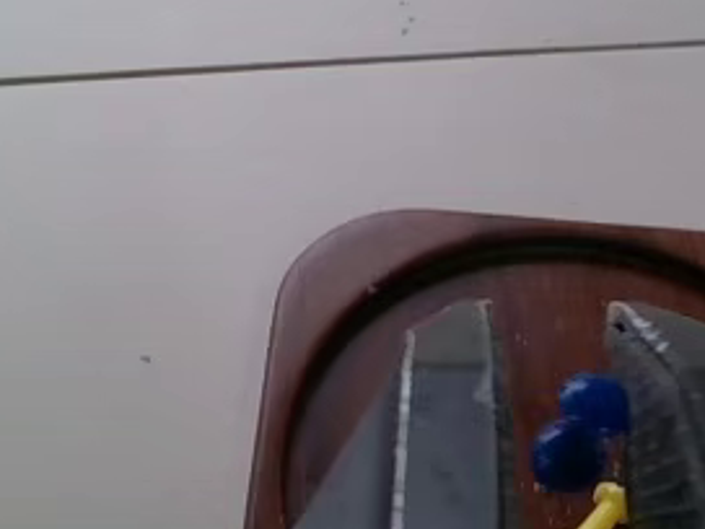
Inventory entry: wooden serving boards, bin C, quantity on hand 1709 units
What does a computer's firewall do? A firewall monitors network traffic and blocks connections that its rules don't allow.
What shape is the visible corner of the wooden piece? The corner is rounded.
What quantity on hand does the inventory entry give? The entry gives 1709 units on hand.
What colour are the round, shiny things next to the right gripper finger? They are dark blue.
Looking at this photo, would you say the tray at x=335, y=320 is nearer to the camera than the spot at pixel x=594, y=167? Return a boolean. True
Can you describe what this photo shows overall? A gripper with two grey fingers reaches over a wooden board with a groove in it, which rests on a light surface crossed by a thin dark line. Between the fingers, near the right one, are some small glossy items and part of a thin item at the bottom edge.
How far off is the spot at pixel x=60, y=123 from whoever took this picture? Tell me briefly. In this image, the depth of the spot at pixel x=60, y=123 is roughly 200 millimetres.
